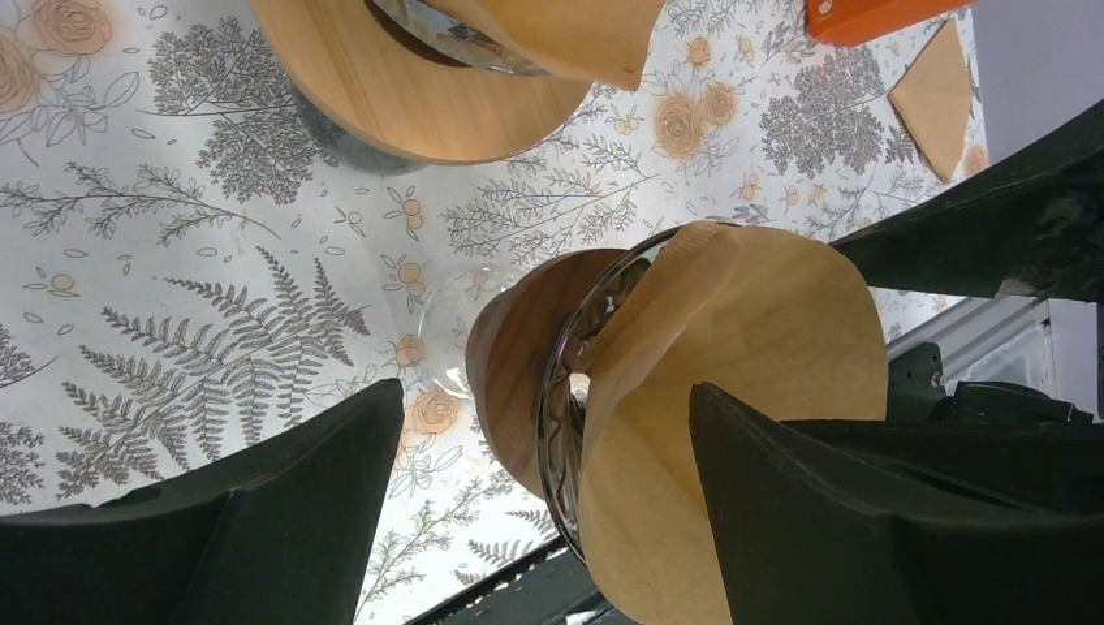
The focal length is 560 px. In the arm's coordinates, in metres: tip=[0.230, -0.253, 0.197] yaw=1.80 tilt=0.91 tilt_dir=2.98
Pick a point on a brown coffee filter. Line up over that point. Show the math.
Brown coffee filter: at (757, 322)
Going straight down, the gripper lands at: (483, 365)
Gap right in the picture ~ 0.065 m
Gap up in the picture ~ 0.017 m
Picture right, in the arm's axes = (cos(yaw), sin(yaw)) = (cos(1.80), sin(1.80)) = (-0.227, 0.974)
Picture up, in the arm's axes = (-sin(yaw), cos(yaw)) = (-0.974, -0.227)
Move = gap right * picture right + gap up * picture up = 0.065 * (-0.227, 0.974) + 0.017 * (-0.974, -0.227) = (-0.031, 0.059) m
Goal = tip + move = (0.230, -0.253) + (-0.031, 0.059) = (0.199, -0.194) m
Distance to move = sqrt((-0.031)**2 + 0.059**2) = 0.067 m
Lined up to begin with (within 0.02 m)? 0.067 >= 0.02, so no
